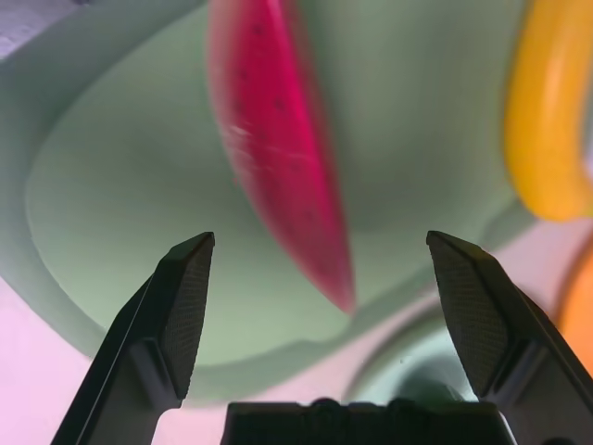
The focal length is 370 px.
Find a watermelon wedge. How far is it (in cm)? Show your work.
Position in the image: (277, 139)
Edge pixels: (233, 167), (329, 145)
Apparent size = √((329 - 233)² + (167 - 145)²) = 98 px
Real size ≈ 4.8 cm
Depth = focal length · real size / apparent size = 370 · 4.8 / 98 = 18.1 cm
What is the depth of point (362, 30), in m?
0.164
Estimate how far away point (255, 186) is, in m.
0.178
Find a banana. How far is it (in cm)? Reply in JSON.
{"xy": [546, 110], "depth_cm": 18.7}
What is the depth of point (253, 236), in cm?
18.8
